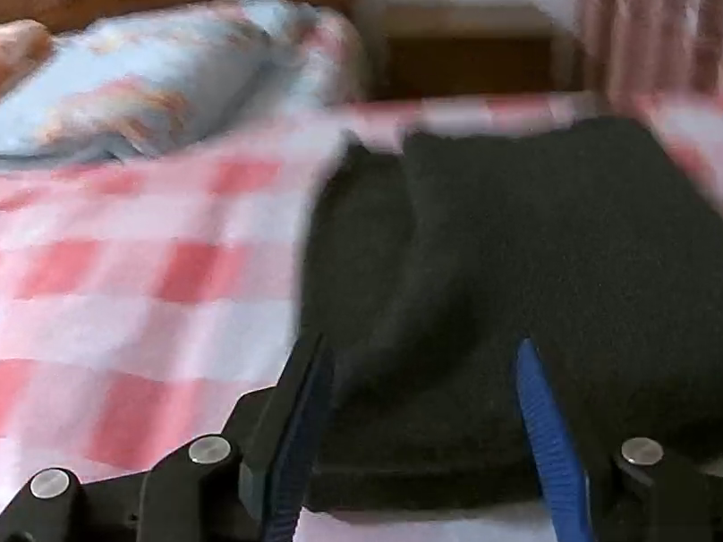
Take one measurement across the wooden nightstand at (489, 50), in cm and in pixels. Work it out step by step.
Real span ≈ 45.0 cm
Edges: (387, 50), (552, 50)
Apparent span = 552 - 387 = 165 px
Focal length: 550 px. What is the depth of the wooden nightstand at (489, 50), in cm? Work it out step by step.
Distance from the camera = focal length * real span / apparent span = 550 * 45.0 / 165 = 150.0 cm
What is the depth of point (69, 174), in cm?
44.7
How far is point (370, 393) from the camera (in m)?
0.164
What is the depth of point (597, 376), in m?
0.166
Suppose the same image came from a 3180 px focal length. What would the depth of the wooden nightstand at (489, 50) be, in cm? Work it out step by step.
Distance from the camera = focal length * real span / apparent span = 3180 * 45.0 / 165 = 867.3 cm
